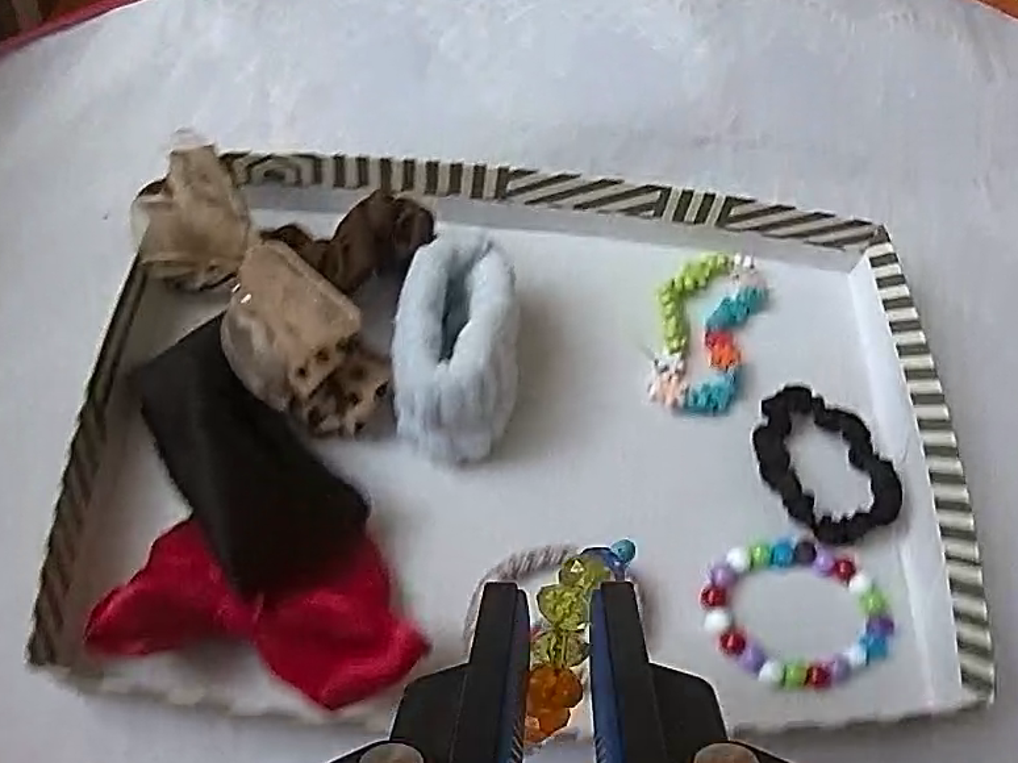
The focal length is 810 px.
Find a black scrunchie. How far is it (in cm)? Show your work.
Pixel: (792, 403)
Endpoints: (776, 393), (867, 534)
Span in pixels = sqrt((867 - 776)^2 + (534 - 393)^2) = 168 px
Actual span ≈ 6.8 cm
Depth = focal length * actual span / span in pixels = 810 * 6.8 / 168 = 32.8 cm
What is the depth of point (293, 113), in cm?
35.6
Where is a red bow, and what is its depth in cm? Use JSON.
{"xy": [338, 641], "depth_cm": 23.2}
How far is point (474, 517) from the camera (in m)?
0.291
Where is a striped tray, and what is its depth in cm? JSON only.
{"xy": [624, 225], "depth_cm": 36.1}
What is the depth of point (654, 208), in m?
0.354
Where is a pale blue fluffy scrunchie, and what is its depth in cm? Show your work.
Pixel: (455, 326)
Endpoints: (454, 236), (454, 463)
Span in pixels = 463 - 236 = 227 px
Actual span ≈ 8.7 cm
Depth = focal length * actual span / span in pixels = 810 * 8.7 / 227 = 31.0 cm
